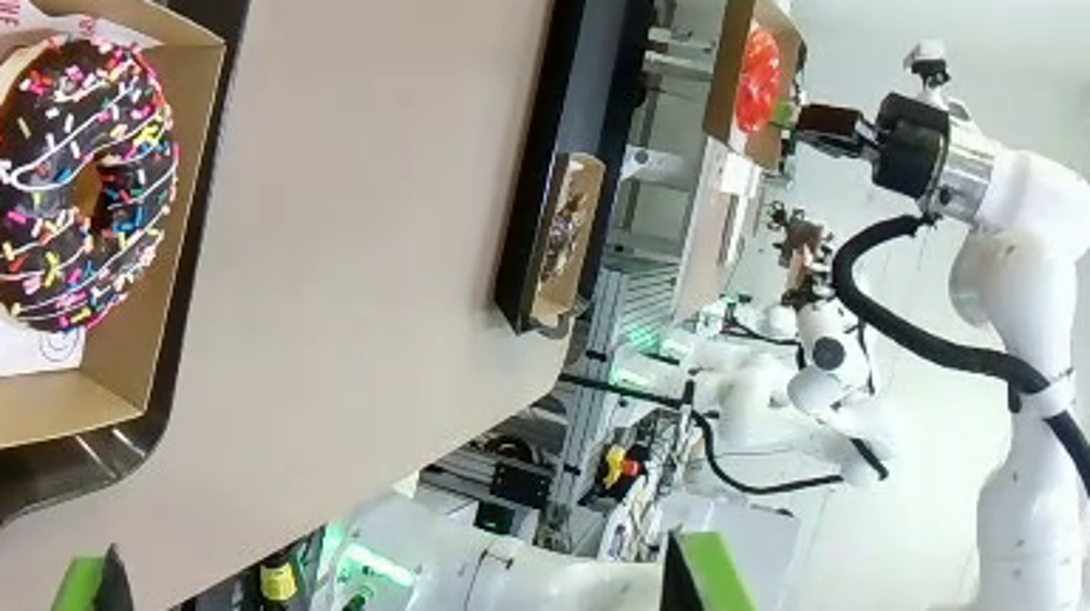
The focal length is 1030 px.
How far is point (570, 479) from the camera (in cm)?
255.6
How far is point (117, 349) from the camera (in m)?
0.369
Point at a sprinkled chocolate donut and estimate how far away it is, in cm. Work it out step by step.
Pixel: (60, 182)
Edges: (21, 321), (91, 41)
Size in the image = sqrt((91 - 21)^2 + (321 - 41)^2) = 289 px
True size ≈ 8.8 cm
Distance = focal length * true size / size in the image = 1030 * 8.8 / 289 = 31.4 cm
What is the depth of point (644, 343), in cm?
281.6
